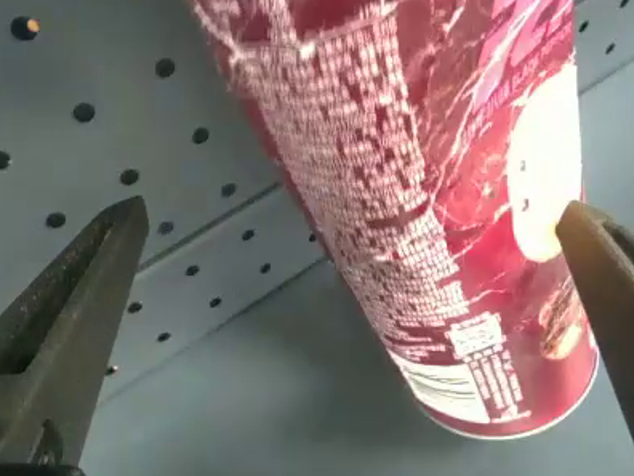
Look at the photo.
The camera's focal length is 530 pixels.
So how far away from us is the spot at 149,165 in this picture?
15 cm
What distance separates the spot at 167,44 from the camera?
13 cm
Estimate how far the spot at 401,473 lies from the spot at 149,165 in the physical scene.
13 cm
